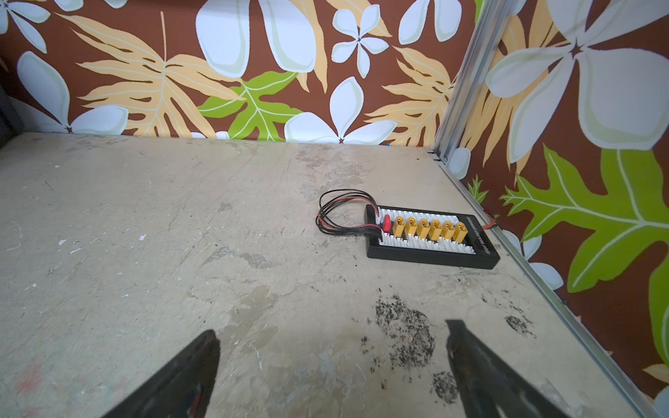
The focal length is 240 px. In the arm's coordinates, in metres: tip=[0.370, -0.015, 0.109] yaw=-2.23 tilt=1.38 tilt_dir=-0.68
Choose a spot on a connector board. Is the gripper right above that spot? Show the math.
Connector board: pixel (430, 231)
Going straight down, the gripper lands at: (321, 417)
Gap right in the picture ≈ 0.118 m
Gap up in the picture ≈ 0.157 m
Picture right, in the arm's axes = (cos(yaw), sin(yaw)) = (cos(-2.23), sin(-2.23)) = (-0.612, -0.790)
Picture up, in the arm's axes = (-sin(yaw), cos(yaw)) = (0.790, -0.612)
Move = gap right × picture right + gap up × picture up = 0.118 × (-0.612, -0.790) + 0.157 × (0.790, -0.612) = (0.052, -0.189) m
Goal = tip + move = (0.370, -0.015) + (0.052, -0.189) = (0.422, -0.204) m
Distance to move = √(0.052² + (-0.189)²) = 0.196 m
Lined up (within 0.02 m)? 0.196 ≥ 0.02, so no
